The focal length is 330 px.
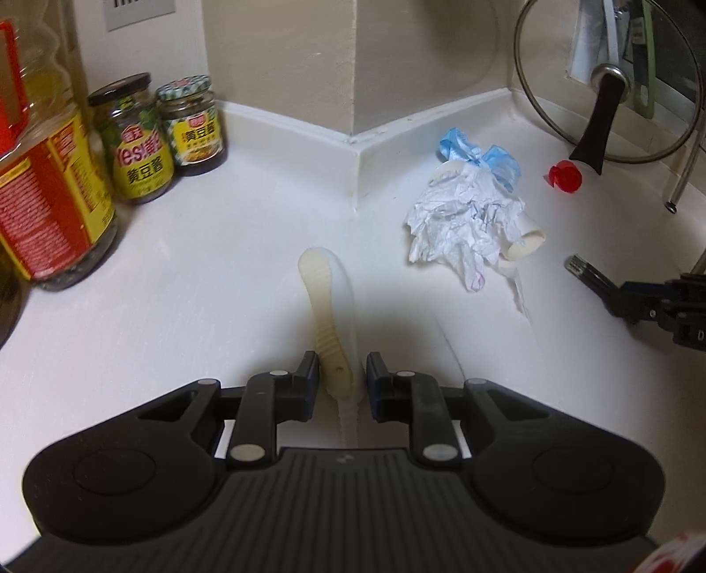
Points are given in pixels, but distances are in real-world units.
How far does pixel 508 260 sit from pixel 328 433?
0.183 m

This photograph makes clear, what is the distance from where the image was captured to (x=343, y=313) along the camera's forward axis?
197mm

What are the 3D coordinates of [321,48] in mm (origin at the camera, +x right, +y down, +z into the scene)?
(-18, -175, 205)

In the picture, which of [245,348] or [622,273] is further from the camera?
[622,273]

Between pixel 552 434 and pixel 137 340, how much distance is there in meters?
0.218

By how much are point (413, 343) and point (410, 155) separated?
0.189m

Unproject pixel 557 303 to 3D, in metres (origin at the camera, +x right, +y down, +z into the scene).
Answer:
(0.158, 0.018, 0.206)

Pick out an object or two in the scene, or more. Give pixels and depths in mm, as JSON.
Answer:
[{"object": "white counter", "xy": [199, 265], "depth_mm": 227}, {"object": "crumpled tissue", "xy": [463, 221], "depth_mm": 206}]

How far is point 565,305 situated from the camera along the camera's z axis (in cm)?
20.4

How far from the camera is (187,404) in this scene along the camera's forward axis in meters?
0.085

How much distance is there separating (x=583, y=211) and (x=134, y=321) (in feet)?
1.455

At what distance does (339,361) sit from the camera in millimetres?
158

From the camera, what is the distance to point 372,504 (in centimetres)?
4.7

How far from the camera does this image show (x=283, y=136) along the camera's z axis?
0.277 meters

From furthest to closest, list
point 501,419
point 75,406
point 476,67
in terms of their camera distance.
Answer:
point 476,67, point 75,406, point 501,419

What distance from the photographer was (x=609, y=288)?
199 mm

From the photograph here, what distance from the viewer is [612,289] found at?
19.7cm

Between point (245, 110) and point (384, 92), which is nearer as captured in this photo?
point (384, 92)
